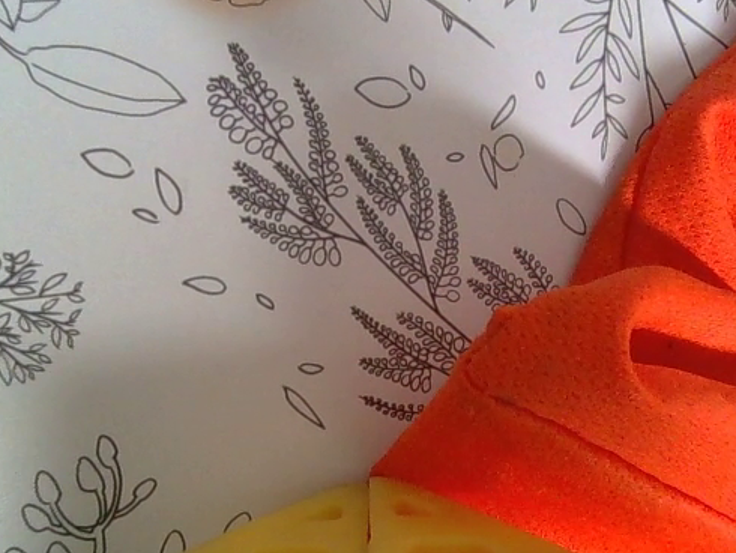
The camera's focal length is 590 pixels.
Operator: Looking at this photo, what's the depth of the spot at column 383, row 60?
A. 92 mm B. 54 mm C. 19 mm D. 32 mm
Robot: A
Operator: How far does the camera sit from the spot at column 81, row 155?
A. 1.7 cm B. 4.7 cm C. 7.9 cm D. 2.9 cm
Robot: C
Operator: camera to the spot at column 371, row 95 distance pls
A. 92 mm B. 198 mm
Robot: A
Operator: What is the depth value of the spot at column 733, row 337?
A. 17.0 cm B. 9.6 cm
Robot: B
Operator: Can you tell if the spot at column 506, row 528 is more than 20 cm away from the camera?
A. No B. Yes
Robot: A
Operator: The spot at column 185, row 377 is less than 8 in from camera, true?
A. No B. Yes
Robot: B
